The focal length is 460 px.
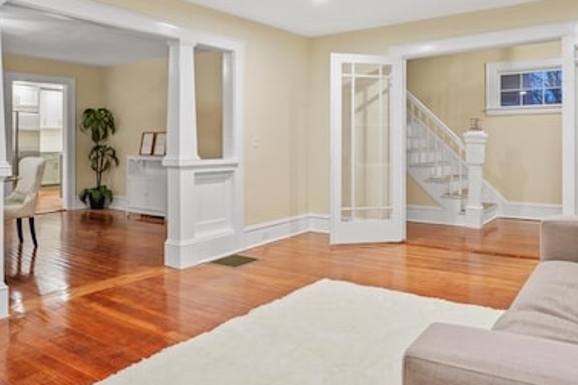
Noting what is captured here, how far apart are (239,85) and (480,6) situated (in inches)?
101

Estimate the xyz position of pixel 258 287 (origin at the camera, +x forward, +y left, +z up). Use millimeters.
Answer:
(3708, 229, -722)

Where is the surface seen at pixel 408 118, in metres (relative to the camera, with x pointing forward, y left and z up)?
(6.79, -1.80, 1.12)

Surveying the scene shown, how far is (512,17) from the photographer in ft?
14.0

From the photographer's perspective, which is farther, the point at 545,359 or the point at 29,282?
the point at 29,282

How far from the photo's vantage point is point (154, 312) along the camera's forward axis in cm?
321

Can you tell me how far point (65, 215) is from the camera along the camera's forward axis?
7.38m

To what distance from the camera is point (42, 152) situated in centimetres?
1015

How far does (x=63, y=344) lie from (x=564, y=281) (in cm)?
262

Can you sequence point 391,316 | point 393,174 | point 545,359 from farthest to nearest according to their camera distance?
point 393,174, point 391,316, point 545,359

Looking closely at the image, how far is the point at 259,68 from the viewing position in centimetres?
511

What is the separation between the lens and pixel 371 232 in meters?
5.16

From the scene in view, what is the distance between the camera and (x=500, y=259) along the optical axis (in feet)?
14.3

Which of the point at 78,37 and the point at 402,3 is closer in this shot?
the point at 402,3

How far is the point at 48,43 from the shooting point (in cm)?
624

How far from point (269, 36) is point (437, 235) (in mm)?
3086

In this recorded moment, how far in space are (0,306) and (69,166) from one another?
17.0 ft

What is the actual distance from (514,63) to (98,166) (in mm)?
6842

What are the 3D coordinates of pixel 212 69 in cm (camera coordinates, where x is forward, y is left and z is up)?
(634, 105, 171)

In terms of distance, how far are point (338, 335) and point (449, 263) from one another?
198 centimetres

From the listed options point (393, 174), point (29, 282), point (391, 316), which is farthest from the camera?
point (393, 174)

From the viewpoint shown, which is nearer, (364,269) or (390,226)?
(364,269)

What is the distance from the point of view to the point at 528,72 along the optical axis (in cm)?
633
